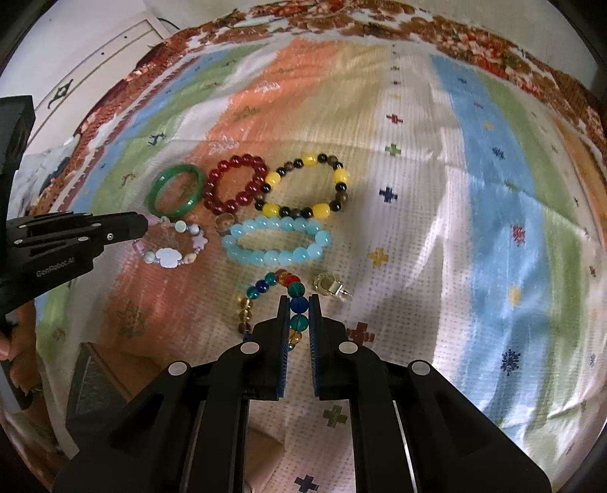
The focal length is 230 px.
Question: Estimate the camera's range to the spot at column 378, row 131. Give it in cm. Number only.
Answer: 21.4

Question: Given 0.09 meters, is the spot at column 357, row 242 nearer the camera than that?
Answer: nope

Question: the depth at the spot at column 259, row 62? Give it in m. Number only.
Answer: 0.341

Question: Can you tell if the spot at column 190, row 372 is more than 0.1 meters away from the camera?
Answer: nope

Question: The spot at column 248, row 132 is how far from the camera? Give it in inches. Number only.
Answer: 9.7

